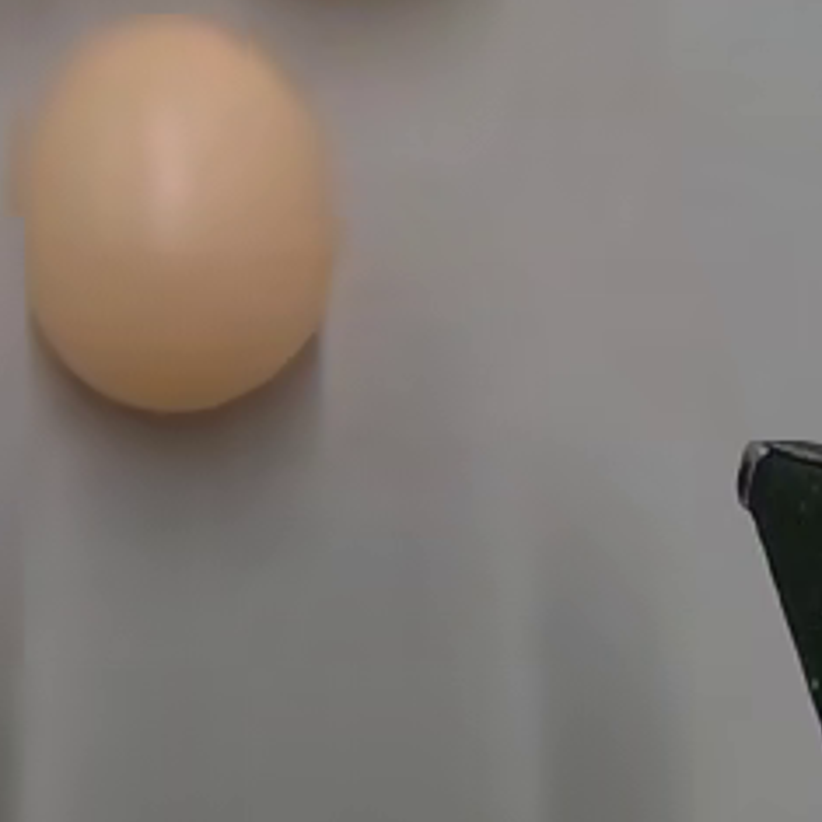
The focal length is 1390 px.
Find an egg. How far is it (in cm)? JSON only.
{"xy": [173, 215], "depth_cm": 15.2}
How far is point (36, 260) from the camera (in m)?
0.163
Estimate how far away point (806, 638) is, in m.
0.095
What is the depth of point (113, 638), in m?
0.166
